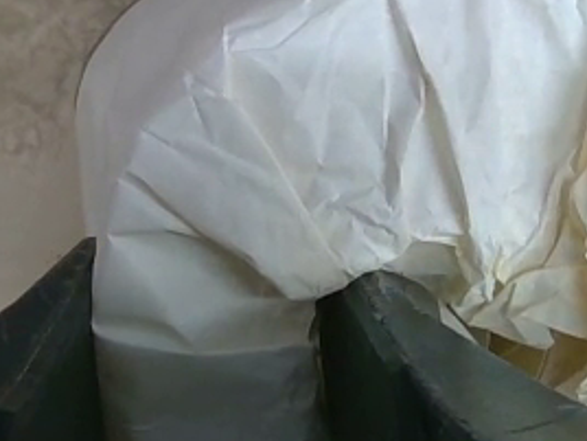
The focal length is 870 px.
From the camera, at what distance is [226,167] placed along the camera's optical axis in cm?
11.5

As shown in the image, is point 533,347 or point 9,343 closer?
point 9,343

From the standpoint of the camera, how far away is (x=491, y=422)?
77 mm

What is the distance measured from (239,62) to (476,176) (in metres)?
0.037

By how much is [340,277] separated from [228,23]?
3.8cm

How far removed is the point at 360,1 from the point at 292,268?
38 mm

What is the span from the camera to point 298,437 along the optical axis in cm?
13.4

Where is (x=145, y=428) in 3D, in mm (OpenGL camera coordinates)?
(-22, -30, -127)

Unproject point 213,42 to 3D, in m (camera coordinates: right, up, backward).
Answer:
(-0.011, 0.024, -0.113)

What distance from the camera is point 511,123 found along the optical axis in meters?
0.124

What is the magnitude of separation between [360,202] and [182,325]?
0.030 meters

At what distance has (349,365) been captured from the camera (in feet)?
0.374

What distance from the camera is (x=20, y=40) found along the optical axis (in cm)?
41.8

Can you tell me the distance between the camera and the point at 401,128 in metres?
0.119

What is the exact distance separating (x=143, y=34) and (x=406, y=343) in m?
0.068

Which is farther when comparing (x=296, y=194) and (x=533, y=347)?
(x=533, y=347)

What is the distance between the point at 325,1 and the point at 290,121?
0.017 meters

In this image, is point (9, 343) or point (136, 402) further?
point (136, 402)

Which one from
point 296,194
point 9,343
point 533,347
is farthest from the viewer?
point 533,347

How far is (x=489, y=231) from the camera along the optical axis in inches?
4.96

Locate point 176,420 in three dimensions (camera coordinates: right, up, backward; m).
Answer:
(-0.017, -0.029, -0.127)

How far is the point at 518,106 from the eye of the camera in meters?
0.124

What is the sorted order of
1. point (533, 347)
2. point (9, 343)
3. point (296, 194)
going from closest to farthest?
point (9, 343), point (296, 194), point (533, 347)
